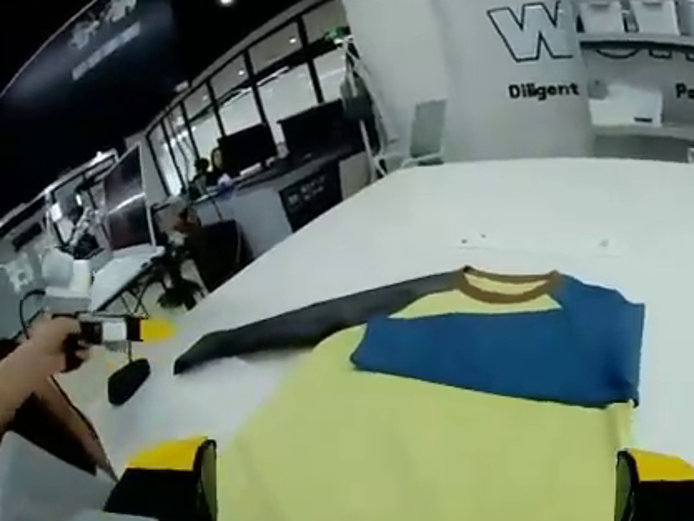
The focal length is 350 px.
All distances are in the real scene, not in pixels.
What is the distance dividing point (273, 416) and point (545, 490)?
0.266m

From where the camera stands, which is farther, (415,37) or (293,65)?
(293,65)

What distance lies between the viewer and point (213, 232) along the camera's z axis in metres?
2.593

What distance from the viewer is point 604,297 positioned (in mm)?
312

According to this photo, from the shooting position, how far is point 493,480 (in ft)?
0.650

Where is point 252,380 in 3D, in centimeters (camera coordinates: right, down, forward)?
(-12.2, 14.5, 40.8)

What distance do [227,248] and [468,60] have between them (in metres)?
2.301

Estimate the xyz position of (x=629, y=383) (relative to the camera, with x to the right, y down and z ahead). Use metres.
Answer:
(0.225, 0.098, 0.202)

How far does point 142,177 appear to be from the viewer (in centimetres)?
64.3

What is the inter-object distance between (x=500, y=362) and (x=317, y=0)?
4.036 meters

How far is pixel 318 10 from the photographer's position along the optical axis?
315.4cm

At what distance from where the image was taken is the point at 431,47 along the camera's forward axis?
2.150m

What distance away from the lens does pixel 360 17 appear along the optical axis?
228.5cm

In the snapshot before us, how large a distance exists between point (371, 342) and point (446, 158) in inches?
97.59

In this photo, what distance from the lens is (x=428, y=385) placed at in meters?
0.307

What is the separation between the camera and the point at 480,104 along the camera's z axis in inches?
92.19

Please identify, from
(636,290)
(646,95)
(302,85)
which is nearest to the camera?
(636,290)

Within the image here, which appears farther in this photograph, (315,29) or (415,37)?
(315,29)

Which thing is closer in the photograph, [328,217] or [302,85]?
[328,217]

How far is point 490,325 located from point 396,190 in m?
0.699

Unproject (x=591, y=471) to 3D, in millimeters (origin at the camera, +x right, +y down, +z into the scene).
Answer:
(166, 147, 167)

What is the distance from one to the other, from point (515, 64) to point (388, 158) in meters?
1.222

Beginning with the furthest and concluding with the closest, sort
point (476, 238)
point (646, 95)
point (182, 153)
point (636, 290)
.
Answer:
point (182, 153) → point (646, 95) → point (476, 238) → point (636, 290)
